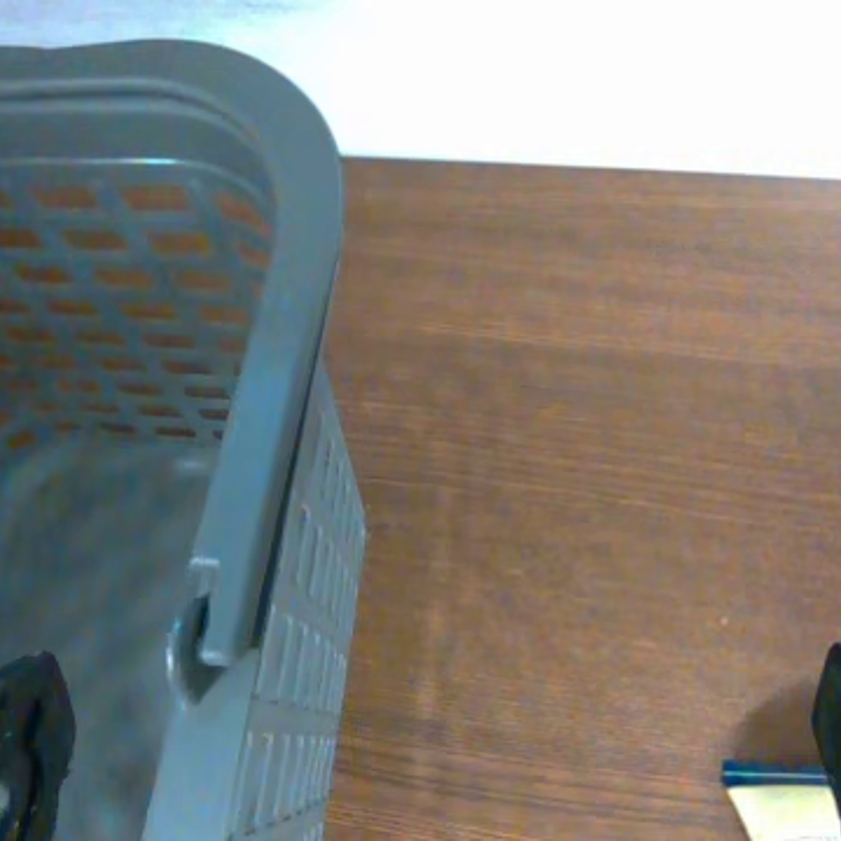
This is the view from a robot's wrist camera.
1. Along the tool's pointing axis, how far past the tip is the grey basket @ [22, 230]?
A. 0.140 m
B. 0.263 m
B
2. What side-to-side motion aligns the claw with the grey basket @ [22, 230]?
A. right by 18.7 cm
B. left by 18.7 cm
B
